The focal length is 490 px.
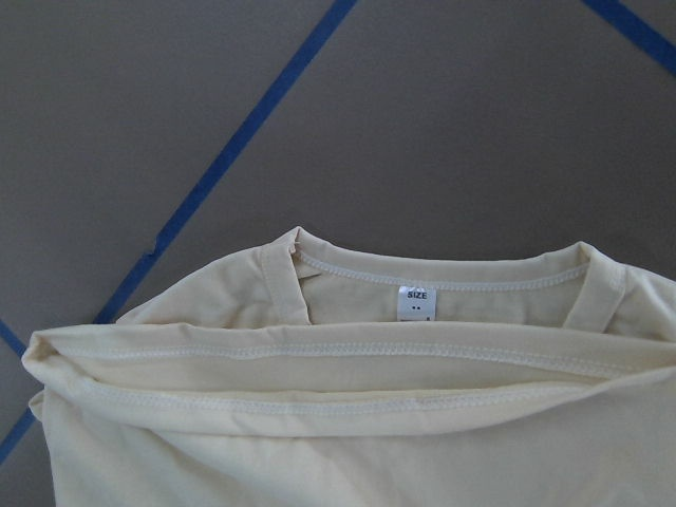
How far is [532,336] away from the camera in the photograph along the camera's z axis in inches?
9.43

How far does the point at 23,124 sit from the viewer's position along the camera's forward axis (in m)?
0.326

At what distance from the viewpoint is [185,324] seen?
278 mm

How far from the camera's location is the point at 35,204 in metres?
0.327

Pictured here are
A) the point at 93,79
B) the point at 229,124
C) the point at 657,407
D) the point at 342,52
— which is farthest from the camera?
the point at 93,79

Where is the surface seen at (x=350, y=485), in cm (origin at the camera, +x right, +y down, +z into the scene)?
(0.6, 12.6, 26.4)

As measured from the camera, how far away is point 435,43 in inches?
10.02

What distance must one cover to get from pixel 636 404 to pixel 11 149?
1.326 feet

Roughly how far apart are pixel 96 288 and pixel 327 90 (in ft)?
0.644

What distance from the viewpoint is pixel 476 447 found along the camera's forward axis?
0.254m

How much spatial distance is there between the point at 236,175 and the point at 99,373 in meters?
0.141

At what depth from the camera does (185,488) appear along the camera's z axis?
28.6 cm

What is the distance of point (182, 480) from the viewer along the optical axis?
0.938 feet

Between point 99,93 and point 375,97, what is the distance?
178mm

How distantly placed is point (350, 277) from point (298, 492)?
11.9cm

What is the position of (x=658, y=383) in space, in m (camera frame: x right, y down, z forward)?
(0.152, 0.063, 0.231)

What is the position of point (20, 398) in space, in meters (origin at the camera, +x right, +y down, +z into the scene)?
(-0.226, 0.104, 0.345)

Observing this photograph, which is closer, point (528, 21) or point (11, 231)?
point (528, 21)

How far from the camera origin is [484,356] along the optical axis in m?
0.246

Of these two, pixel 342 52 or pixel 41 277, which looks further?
pixel 41 277

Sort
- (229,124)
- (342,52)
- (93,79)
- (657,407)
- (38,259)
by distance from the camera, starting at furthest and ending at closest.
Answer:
(38,259)
(93,79)
(229,124)
(342,52)
(657,407)

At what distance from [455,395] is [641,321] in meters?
0.095

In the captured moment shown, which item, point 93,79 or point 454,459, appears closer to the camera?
point 454,459
